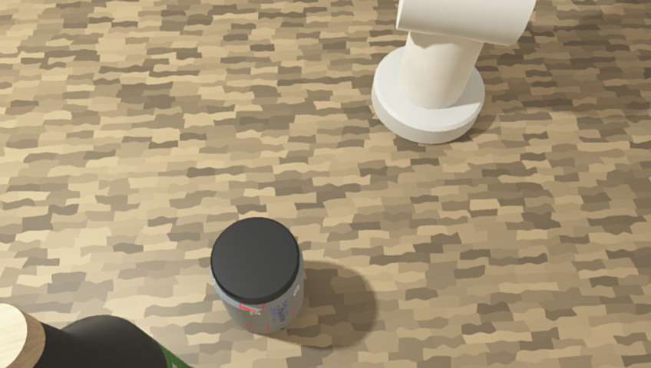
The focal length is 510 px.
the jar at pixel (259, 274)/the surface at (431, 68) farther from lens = The surface at (431, 68).
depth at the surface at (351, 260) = 54.9 centimeters.
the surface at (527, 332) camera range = 51.9 centimeters.
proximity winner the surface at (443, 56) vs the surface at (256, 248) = The surface at (256, 248).
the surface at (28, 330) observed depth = 21.4 centimeters.
